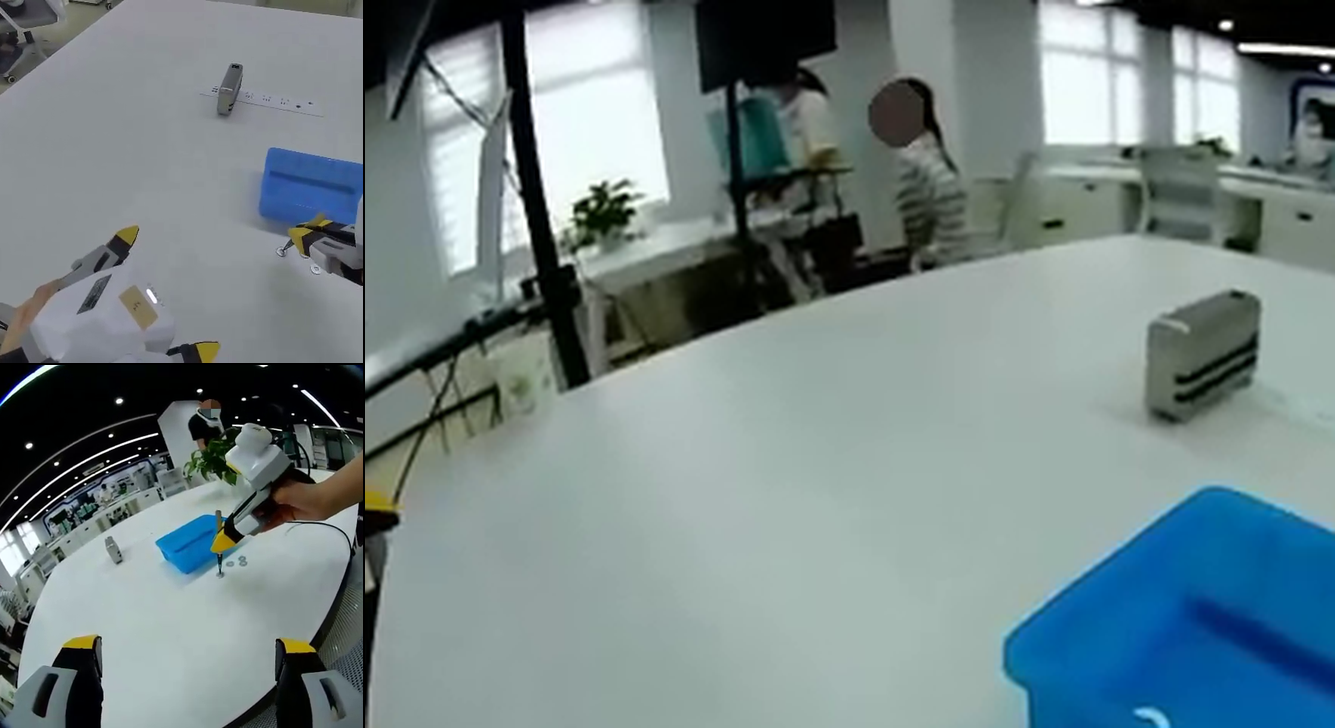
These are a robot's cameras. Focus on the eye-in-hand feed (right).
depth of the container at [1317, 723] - 0.148 m
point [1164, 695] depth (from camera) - 0.178 m
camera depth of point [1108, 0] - 5.285 m
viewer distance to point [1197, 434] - 0.355 m
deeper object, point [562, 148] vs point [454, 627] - Point [562, 148]
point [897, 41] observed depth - 4.080 m
